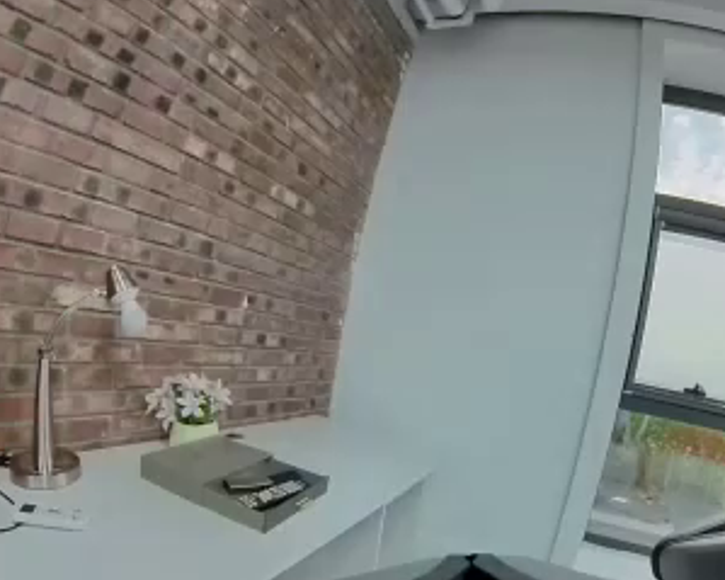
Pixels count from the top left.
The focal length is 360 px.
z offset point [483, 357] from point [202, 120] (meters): 0.3
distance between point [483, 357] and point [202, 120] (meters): 1.1
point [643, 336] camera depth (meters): 1.4
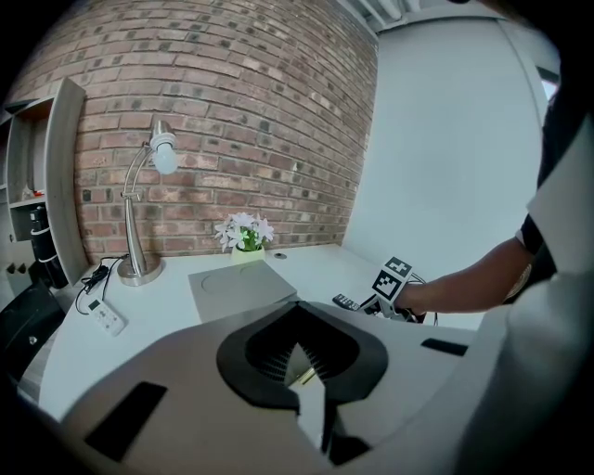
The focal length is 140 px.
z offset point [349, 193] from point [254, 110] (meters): 0.5
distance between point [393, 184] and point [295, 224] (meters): 0.6
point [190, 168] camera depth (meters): 0.4
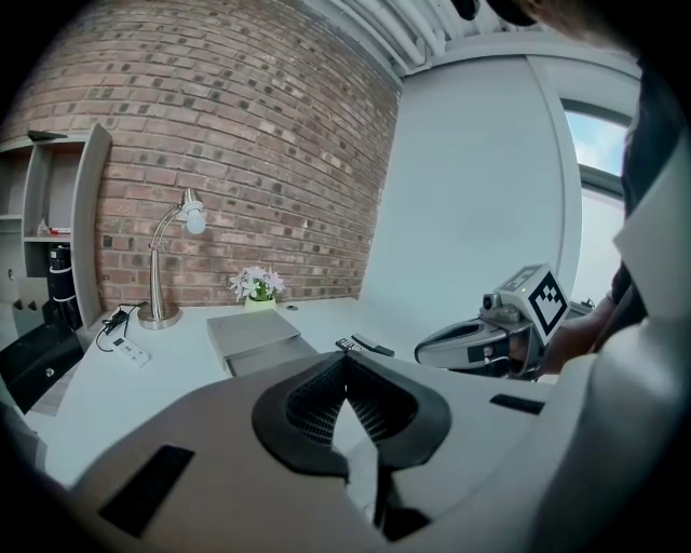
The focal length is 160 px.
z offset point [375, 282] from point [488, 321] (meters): 0.9
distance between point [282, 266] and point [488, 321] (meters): 0.7
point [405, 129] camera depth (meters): 0.9
